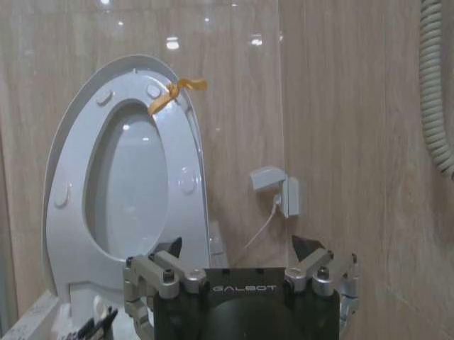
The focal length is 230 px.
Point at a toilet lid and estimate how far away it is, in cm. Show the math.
Pixel: (125, 170)
Opposite edges: (46, 178), (202, 166)
Span in the image = √((202 − 46)² + (178 − 166)²) = 156 px
Physical span ≈ 38.0 cm
Distance = focal length × physical span ÷ span in the image = 230 × 38.0 ÷ 156 = 56.0 cm
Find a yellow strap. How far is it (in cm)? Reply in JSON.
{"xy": [197, 84], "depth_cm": 57.9}
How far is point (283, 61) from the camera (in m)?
0.856
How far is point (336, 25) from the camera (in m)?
0.494
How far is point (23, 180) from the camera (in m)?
0.823
